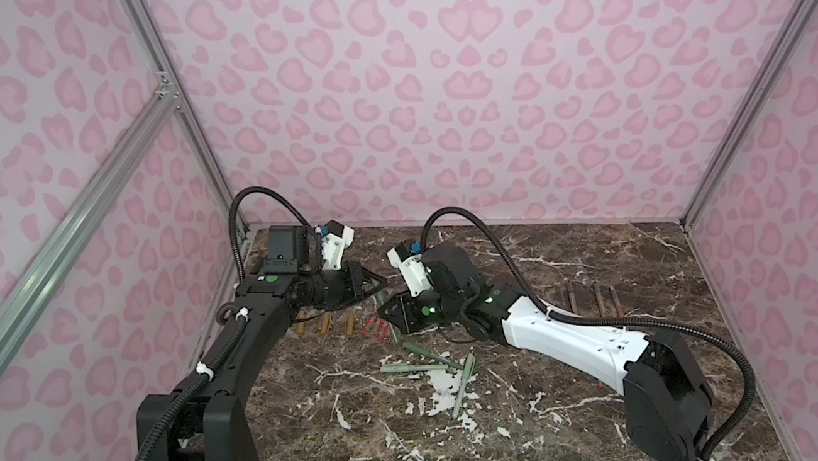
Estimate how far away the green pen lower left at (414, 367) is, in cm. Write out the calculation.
Opposite edges: (380, 367), (447, 367)
True size ≈ 13.7 cm
Size in the image = 447 − 380 = 67 px
Focal length ≈ 470 px
Depth = focal length × true size ÷ size in the image = 470 × 13.7 ÷ 67 = 96.1 cm
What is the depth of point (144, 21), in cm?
84.3
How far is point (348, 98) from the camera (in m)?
1.00
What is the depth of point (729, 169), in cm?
110.2
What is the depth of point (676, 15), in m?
0.88
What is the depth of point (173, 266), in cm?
99.7
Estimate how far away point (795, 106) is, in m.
0.91
